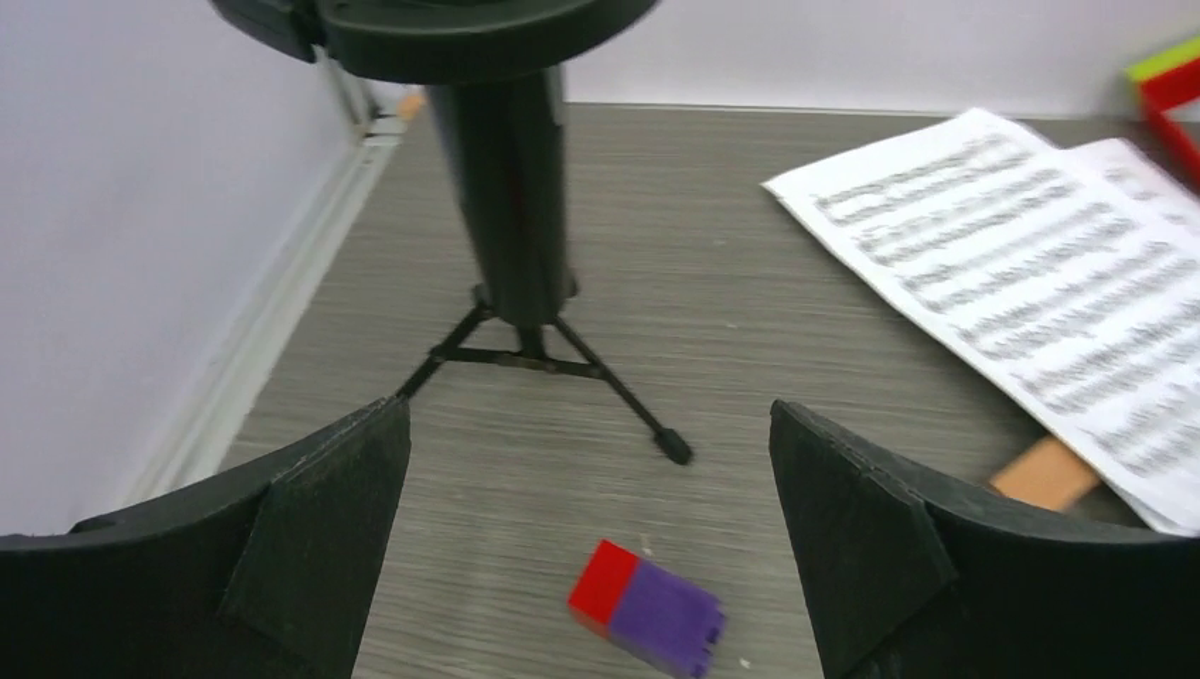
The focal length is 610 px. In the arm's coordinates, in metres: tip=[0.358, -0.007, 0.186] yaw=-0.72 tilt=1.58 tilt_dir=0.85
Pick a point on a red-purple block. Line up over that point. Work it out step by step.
Red-purple block: pixel (648, 608)
Where the gripper would land: (615, 597)
Error right in the image ≈ 0.014 m
Error up in the image ≈ -0.005 m
Image right, in the arm's axes = (cos(yaw), sin(yaw)) = (cos(-0.72), sin(-0.72)) = (0.752, -0.659)
Image up, in the arm's axes = (-sin(yaw), cos(yaw)) = (0.659, 0.752)
Move = error right × image right + error up × image up = 0.014 × (0.752, -0.659) + (-0.005) × (0.659, 0.752) = (0.007, -0.013) m
New position = tip + move = (0.358, -0.007) + (0.007, -0.013) = (0.365, -0.020) m
Distance to move = √(0.007² + (-0.013)²) = 0.015 m
Already lined up (within 0.02 m)? 0.015 < 0.02, so yes
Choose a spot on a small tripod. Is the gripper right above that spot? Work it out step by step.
Small tripod: pixel (510, 184)
Where the gripper would land: (615, 597)
Error right in the image ≈ -0.021 m
Error up in the image ≈ 0.065 m
Image right, in the arm's axes = (cos(yaw), sin(yaw)) = (cos(-0.72), sin(-0.72)) = (0.752, -0.659)
Image up, in the arm's axes = (-sin(yaw), cos(yaw)) = (0.659, 0.752)
Move = error right × image right + error up × image up = -0.021 × (0.752, -0.659) + 0.065 × (0.659, 0.752) = (0.027, 0.063) m
New position = tip + move = (0.358, -0.007) + (0.027, 0.063) = (0.385, 0.056) m
Distance to move = √(0.027² + 0.063²) = 0.069 m
Lined up (within 0.02 m)? 0.069 ≥ 0.02, so no
